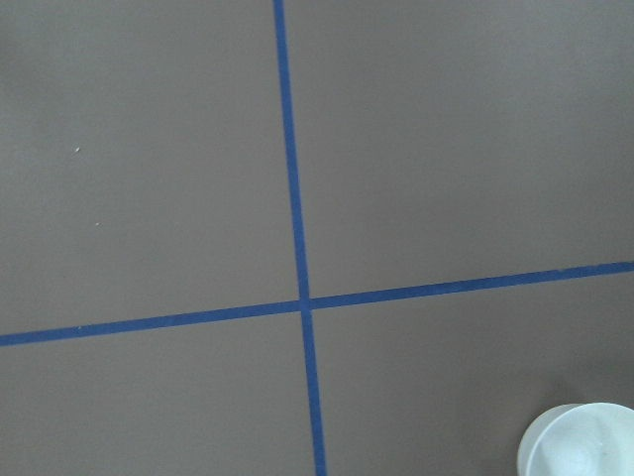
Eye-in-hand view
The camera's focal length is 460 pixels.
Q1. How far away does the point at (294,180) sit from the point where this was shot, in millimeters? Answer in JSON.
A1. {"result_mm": 431}

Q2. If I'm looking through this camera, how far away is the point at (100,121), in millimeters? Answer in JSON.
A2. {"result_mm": 439}

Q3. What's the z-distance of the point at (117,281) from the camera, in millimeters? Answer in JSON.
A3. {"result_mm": 422}

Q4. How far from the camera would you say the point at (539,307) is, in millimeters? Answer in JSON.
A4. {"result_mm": 417}

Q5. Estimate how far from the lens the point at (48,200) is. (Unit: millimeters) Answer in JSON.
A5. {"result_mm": 431}

